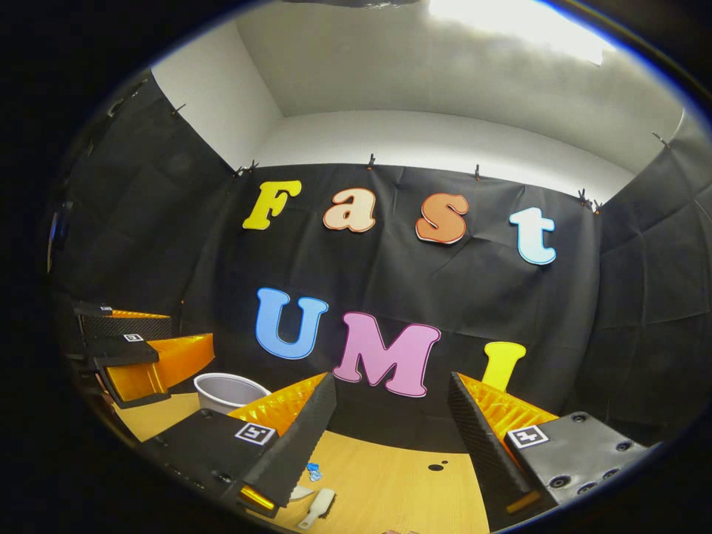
From the camera's viewpoint, the farther of the point at (403, 377) and the point at (462, 183) is the point at (462, 183).
Comparing how far the point at (423, 374) and the point at (420, 182) are from the camera, the nearer is the point at (423, 374).
Comparing the point at (365, 167) with the point at (420, 444), the object at greater depth is the point at (365, 167).
The point at (448, 356) has a depth from the camera of 69.7 centimetres.
